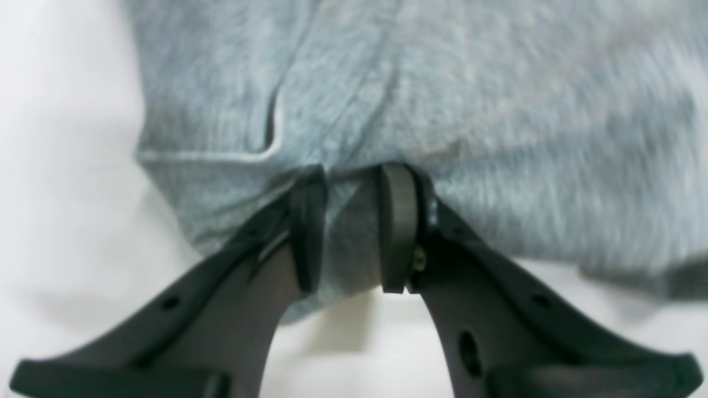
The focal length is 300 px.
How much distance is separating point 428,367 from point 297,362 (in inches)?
2.25

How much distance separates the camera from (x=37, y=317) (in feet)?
0.412

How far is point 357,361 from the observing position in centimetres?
13.1

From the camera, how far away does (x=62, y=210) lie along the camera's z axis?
0.375 ft

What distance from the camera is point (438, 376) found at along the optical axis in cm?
13.0

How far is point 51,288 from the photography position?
0.410ft

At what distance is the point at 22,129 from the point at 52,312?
0.076m

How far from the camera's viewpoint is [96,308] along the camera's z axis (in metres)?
0.125

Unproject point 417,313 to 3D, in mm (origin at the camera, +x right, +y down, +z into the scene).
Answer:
(24, 46, 125)

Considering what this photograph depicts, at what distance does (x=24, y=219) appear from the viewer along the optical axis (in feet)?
0.382

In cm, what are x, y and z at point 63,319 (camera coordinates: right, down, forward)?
(-12.8, 5.0, 12.7)

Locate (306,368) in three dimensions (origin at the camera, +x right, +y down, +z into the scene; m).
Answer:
(-0.024, 0.074, 0.133)

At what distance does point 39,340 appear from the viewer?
127mm

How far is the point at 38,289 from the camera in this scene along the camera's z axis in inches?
4.88

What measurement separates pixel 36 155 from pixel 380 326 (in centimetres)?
15.0
